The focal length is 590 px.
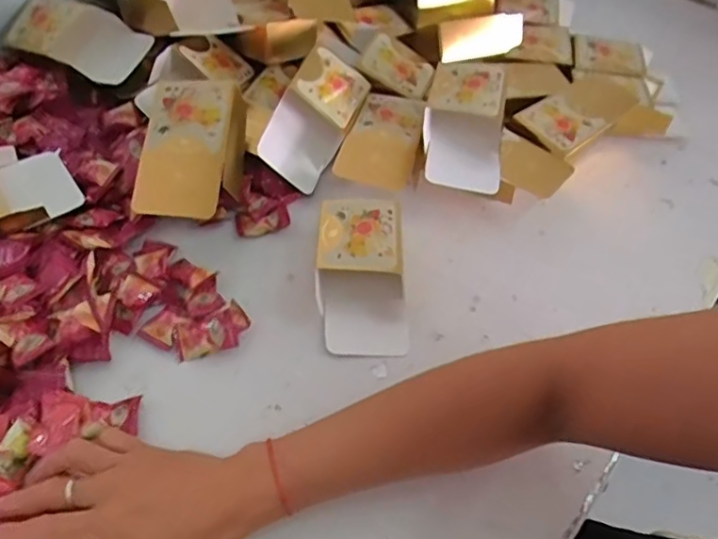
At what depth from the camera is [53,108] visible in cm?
57.8

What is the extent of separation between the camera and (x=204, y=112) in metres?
0.516

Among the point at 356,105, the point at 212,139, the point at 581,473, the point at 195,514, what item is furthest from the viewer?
the point at 356,105

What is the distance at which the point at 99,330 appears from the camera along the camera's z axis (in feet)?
1.477

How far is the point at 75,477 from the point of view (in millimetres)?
369

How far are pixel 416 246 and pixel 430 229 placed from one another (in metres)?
0.027

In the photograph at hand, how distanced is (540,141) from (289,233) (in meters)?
0.271

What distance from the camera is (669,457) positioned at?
1.041 ft

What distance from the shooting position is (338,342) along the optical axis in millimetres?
477

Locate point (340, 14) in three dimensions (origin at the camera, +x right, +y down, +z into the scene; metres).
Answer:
(-0.020, -0.283, 0.657)

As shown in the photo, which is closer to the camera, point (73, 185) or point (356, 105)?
point (73, 185)

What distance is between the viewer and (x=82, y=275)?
0.469 meters

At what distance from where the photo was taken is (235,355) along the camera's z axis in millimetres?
466

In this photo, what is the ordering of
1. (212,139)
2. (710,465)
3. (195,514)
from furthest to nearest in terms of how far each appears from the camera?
(212,139), (195,514), (710,465)

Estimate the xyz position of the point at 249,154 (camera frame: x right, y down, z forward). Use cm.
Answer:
(-10.5, -11.0, 56.6)

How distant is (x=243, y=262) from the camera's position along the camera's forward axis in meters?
0.525

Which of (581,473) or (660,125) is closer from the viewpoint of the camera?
(581,473)

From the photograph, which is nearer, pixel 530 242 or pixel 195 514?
pixel 195 514

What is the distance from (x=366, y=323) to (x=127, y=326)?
192mm

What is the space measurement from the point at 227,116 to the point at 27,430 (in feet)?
0.957

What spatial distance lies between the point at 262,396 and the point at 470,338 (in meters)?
0.176

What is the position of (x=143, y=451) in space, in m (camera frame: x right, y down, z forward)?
(-0.143, 0.121, 0.392)

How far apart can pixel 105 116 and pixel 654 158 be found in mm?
587
